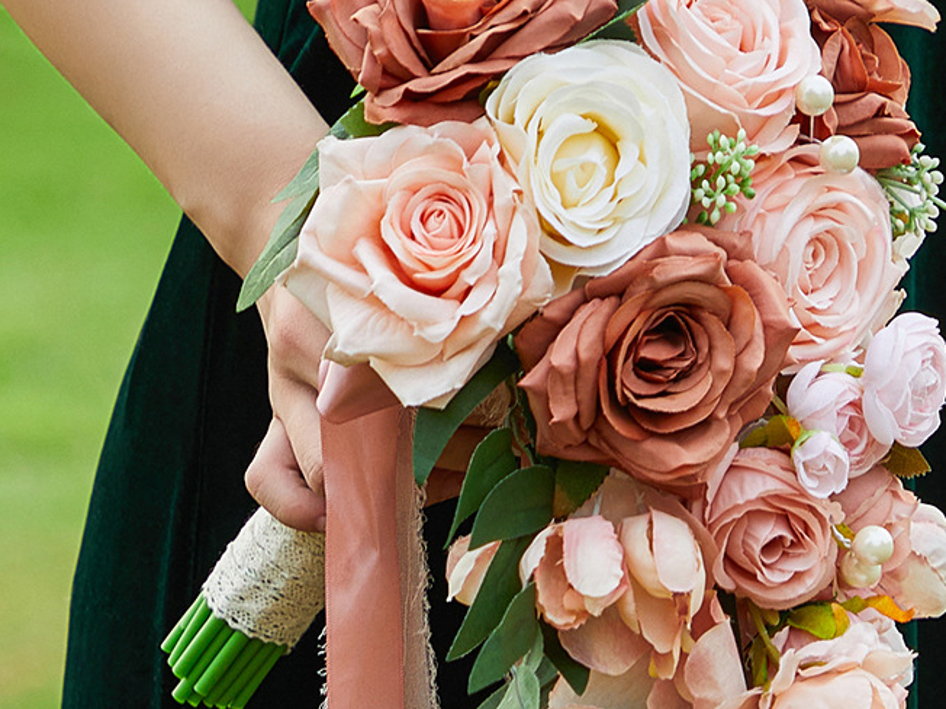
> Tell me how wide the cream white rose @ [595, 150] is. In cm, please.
6.9 cm
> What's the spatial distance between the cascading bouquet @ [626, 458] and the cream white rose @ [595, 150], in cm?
9.7 cm
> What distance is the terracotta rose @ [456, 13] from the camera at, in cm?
100.6 cm
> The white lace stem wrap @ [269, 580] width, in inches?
1.5 in
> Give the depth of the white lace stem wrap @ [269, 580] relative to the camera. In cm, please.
111.8 cm
